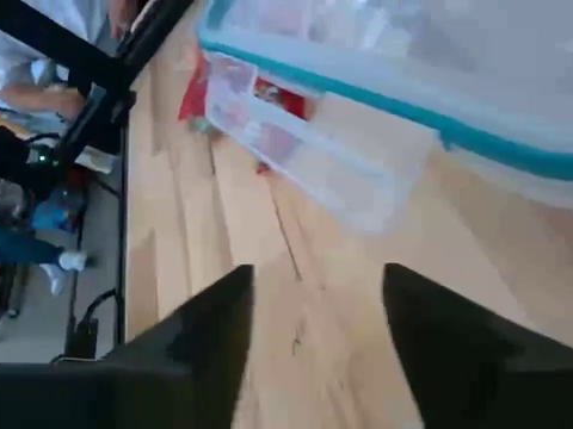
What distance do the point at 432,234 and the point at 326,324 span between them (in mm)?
68

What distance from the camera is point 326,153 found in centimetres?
23.2

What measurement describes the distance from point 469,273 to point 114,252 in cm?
35.1

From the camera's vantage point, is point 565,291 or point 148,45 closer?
point 565,291

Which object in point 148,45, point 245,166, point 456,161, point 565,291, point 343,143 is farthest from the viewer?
point 148,45

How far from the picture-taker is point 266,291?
22.8cm

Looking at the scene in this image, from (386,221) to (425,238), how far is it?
23 mm

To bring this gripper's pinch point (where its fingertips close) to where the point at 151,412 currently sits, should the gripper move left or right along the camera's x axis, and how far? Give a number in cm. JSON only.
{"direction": "left", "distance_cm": 2.6}

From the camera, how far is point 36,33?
474 mm

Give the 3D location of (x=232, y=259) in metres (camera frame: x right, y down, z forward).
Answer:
(-0.036, 0.030, 0.260)

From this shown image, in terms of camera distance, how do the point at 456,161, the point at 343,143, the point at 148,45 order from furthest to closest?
the point at 148,45, the point at 343,143, the point at 456,161

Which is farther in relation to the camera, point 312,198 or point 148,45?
point 148,45

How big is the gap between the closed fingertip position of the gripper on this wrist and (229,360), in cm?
4.0

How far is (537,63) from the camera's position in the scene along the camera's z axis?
0.526 ft

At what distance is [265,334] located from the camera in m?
0.217

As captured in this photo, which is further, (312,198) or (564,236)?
(312,198)

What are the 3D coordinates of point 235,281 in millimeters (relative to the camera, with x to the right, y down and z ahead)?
(-12, 16, 91)

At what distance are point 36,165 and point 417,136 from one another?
65.3cm

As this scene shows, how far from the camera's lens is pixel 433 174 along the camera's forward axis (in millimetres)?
178

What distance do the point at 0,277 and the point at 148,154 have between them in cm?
286.2

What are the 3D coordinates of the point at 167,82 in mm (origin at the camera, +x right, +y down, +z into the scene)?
(-140, -155, 455)

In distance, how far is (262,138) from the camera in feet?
0.852

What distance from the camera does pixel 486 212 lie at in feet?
0.511

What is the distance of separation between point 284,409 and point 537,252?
0.442 feet

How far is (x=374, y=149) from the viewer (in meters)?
0.207

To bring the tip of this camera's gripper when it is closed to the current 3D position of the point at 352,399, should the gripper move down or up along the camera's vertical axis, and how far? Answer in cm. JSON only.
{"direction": "down", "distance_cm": 6.2}

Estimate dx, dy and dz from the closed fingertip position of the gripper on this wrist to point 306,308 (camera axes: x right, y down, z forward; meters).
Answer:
(0.000, 0.030, 0.095)
